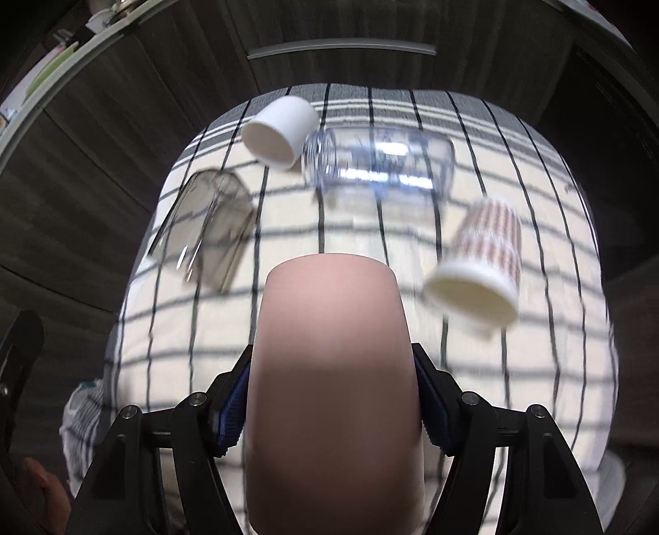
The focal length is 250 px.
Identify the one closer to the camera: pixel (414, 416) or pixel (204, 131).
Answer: The closer one is pixel (414, 416).
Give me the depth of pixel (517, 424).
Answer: I'd say 60 mm.
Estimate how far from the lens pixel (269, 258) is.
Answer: 221 mm, roughly.
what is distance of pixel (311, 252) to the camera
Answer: It's about 218 mm away.
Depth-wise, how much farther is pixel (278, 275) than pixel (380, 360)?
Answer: Close to 20 mm.
